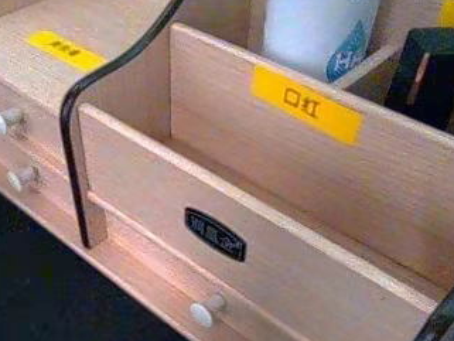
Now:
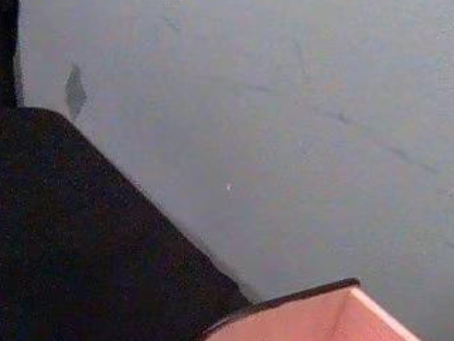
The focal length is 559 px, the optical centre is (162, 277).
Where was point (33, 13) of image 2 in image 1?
out of view
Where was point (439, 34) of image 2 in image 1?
out of view
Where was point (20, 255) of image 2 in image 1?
out of view
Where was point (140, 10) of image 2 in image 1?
out of view
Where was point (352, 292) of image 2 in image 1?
out of view
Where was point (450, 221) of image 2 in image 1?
out of view
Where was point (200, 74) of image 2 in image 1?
out of view
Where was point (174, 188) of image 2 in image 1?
out of view
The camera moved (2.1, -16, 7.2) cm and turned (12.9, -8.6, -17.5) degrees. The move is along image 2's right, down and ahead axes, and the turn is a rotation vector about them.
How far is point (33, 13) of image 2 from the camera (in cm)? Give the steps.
In image 1: out of view, so can't triangulate
Depth ≈ 79.2 cm
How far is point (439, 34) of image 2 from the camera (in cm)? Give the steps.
In image 1: out of view, so can't triangulate
Depth ≈ 29.5 cm
